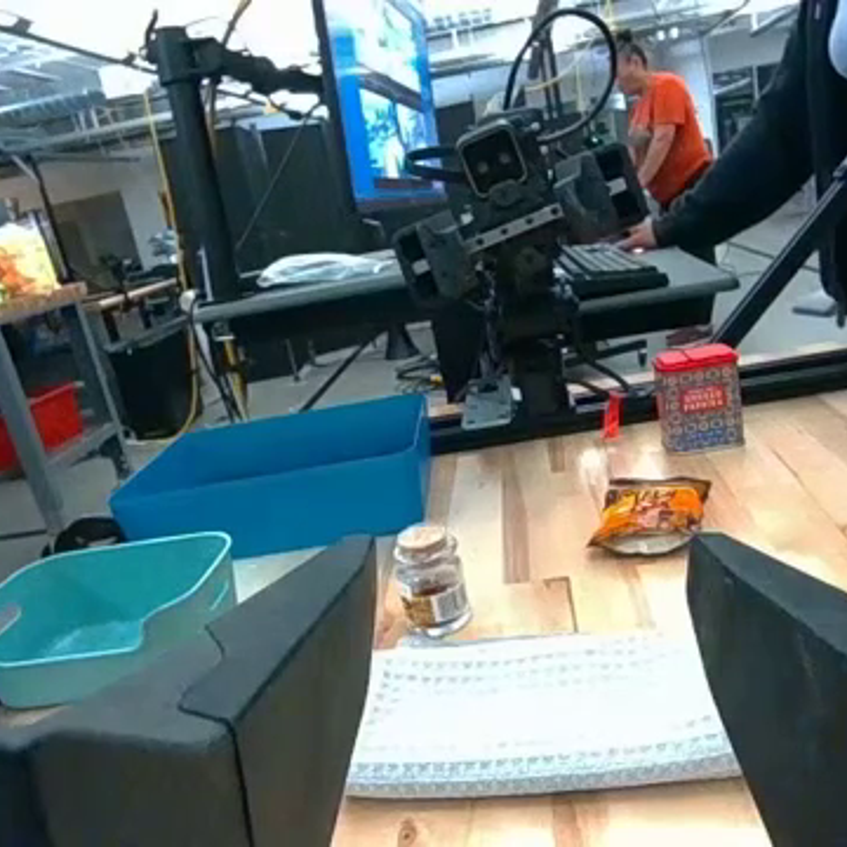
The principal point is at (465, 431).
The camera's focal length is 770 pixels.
From the spot where the gripper fingertips meet, where is the packet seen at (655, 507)? I want three numbers in mm, along the camera axes x right, y up, z forward.
=> (123, -35, 427)
